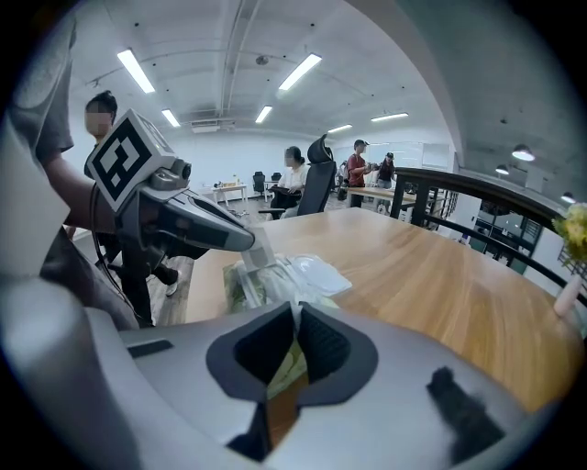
[INFO] estimated depth of point <348, 250>: 0.3 metres.
[INFO] farther of point <414, 191> and point <305, 113>: Point <305, 113>.
[INFO] range point <305, 113> to point <348, 250>: 6.0 metres.
